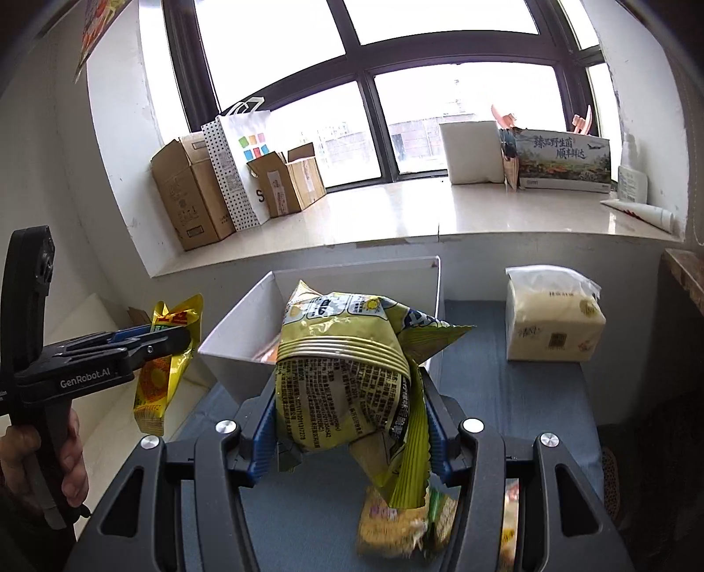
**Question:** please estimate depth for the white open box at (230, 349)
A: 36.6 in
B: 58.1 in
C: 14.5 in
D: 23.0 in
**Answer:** C: 14.5 in

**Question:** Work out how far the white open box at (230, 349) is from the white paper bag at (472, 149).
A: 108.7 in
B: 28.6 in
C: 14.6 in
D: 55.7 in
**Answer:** B: 28.6 in

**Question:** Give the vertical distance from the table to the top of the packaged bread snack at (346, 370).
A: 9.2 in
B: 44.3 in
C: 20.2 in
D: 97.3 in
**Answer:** A: 9.2 in

